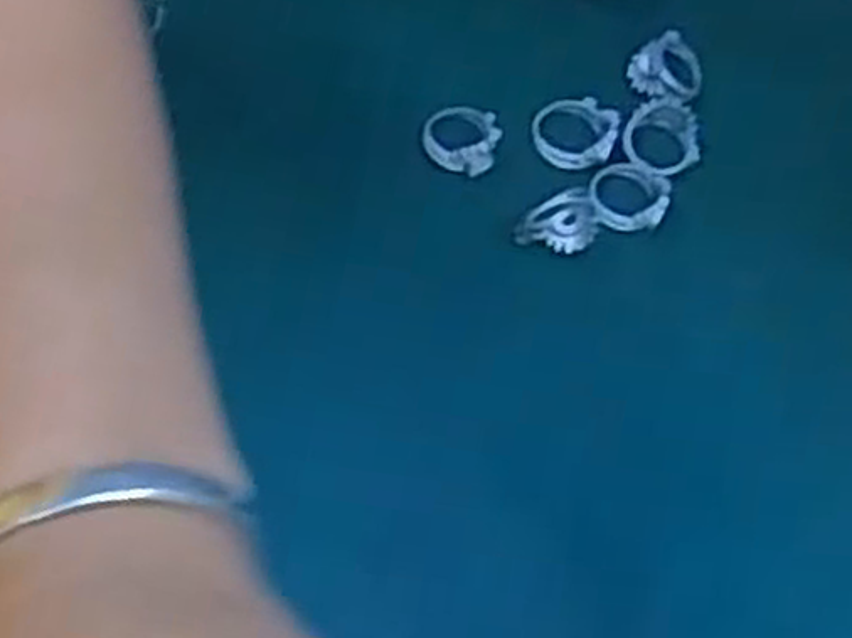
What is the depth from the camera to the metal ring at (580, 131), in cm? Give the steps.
Edges: (529, 129), (620, 129)
Real size across the view: about 2.6 cm
Size in the image = 620 - 529 = 91 px
Focal length: about 1290 px
Depth = focal length * real size / size in the image = 1290 * 2.6 / 91 = 36.9 cm
